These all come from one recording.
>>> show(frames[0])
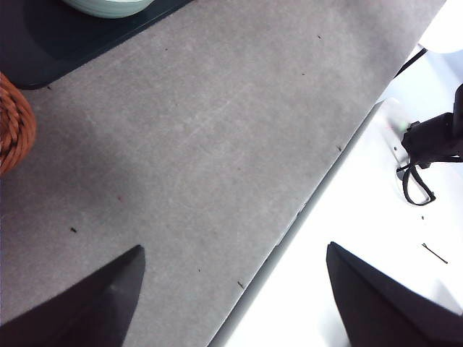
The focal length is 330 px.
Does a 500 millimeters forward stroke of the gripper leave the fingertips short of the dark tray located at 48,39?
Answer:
No.
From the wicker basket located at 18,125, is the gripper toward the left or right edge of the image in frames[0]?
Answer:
Right.
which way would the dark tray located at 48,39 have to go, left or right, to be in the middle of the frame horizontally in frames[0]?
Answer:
Right.
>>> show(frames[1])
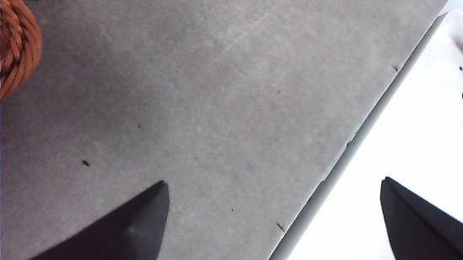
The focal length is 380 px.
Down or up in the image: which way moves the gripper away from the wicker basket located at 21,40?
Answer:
Down.
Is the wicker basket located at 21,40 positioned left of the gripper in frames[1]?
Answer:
Yes.
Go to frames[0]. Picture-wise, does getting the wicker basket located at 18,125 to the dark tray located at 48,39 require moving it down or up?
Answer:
Up.
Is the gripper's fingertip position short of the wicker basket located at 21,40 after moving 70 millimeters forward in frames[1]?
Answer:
Yes.
